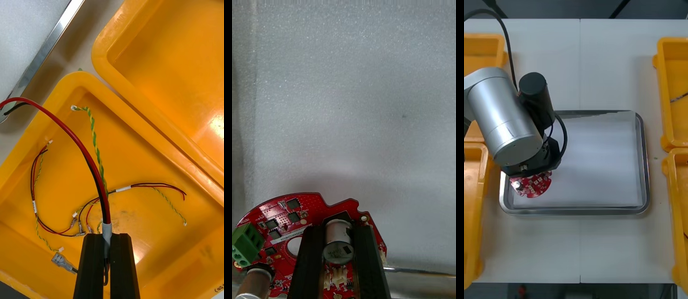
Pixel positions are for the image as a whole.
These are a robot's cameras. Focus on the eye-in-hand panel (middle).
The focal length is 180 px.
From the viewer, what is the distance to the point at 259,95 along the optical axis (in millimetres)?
113

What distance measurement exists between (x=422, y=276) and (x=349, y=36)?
0.747ft

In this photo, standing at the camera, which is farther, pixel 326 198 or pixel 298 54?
pixel 326 198

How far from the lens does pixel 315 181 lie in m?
0.141

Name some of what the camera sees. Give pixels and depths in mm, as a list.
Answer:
- board (283,217): 103 mm

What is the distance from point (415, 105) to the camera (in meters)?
0.119

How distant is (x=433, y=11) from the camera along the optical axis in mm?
98

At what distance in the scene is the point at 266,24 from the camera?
9.7 cm

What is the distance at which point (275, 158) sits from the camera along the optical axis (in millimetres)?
131

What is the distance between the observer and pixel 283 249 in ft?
0.360

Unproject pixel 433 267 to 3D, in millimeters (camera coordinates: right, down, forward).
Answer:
(100, 130, 192)

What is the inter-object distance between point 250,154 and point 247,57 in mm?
63

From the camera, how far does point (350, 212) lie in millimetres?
103

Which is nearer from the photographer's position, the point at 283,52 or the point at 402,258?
the point at 283,52

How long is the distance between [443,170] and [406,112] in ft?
0.191

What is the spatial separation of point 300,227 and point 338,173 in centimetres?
4.8

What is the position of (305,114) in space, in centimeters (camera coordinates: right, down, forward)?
(-2.2, -2.0, 11.9)

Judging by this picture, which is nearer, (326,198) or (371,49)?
(371,49)
